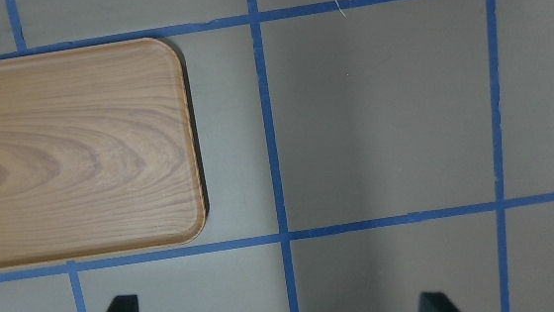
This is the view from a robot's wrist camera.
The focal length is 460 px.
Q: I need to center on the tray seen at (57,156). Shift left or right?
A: Hmm, left.
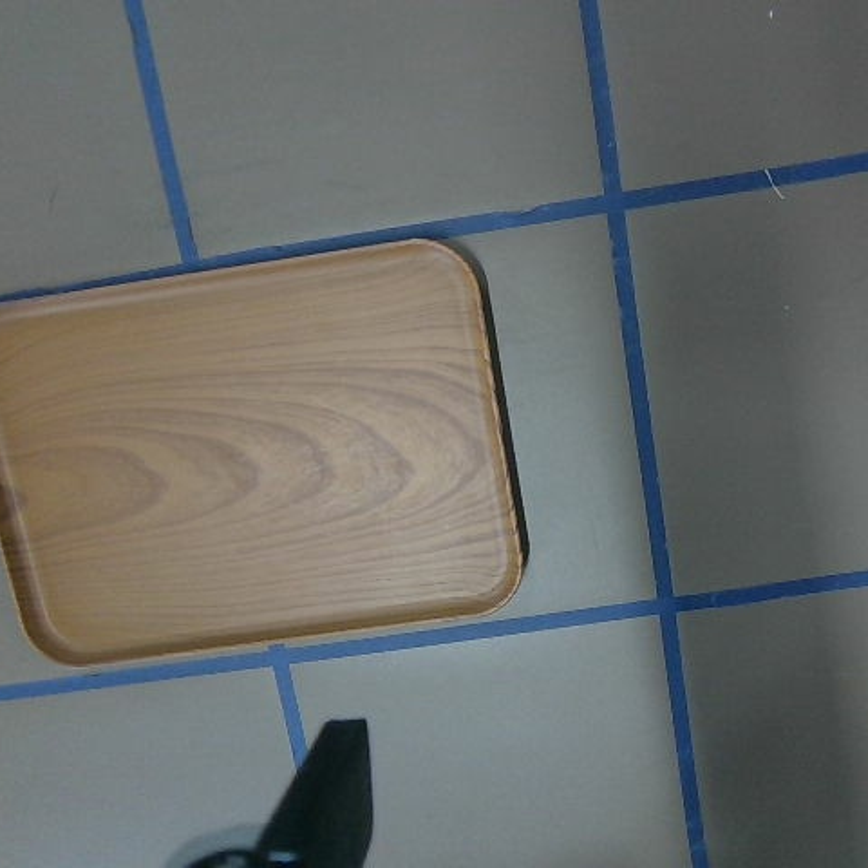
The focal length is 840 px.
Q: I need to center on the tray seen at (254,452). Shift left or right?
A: Hmm, left.
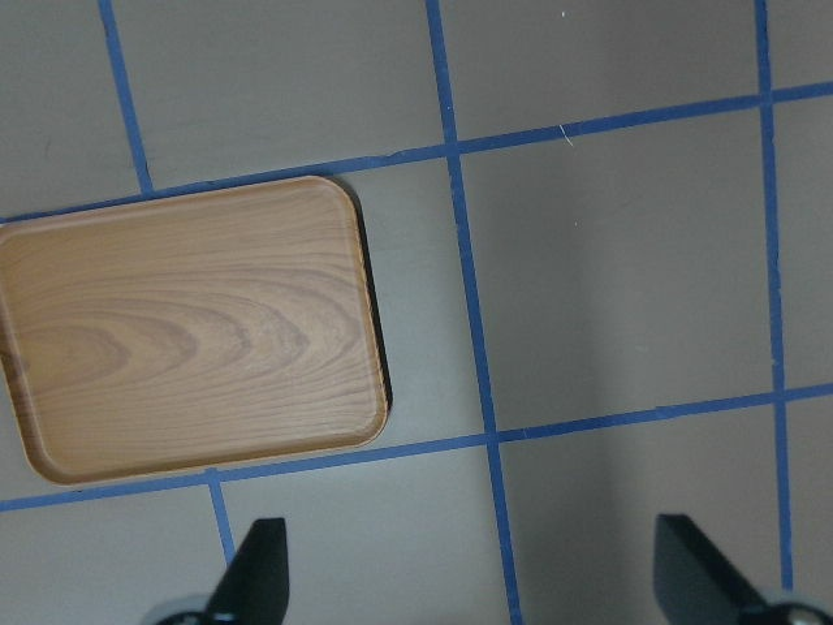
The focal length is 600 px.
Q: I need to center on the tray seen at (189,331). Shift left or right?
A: Hmm, left.
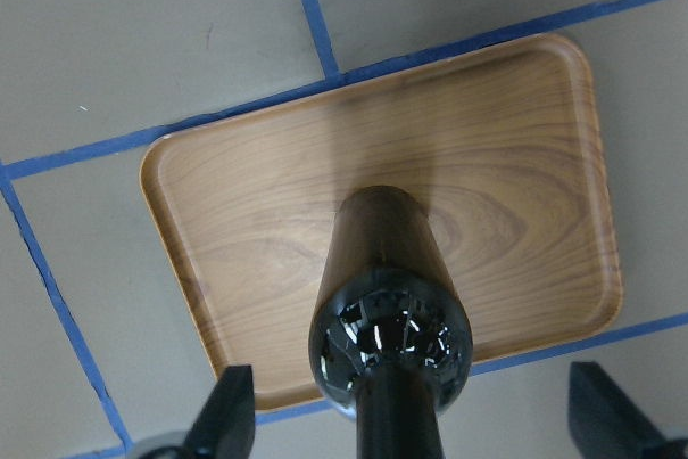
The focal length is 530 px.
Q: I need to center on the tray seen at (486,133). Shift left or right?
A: Hmm, right.
